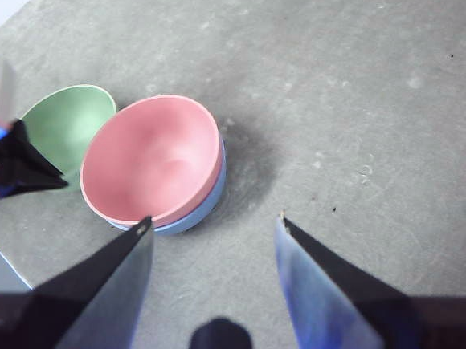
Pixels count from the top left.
Is the separation between the blue bowl located at (x=194, y=218) and the tool tip below 40 cm?
=> Yes.
How much more must the gripper move forward for its fingers to be level with the red bowl located at (x=153, y=162)?
=> Measured along the approach axis, the fingertips are short of the red bowl located at (x=153, y=162) by 28.7 cm.
In this picture, the red bowl located at (x=153, y=162) is left of the gripper or right?
=> For alignment with the red bowl located at (x=153, y=162), the direction of travel is left.
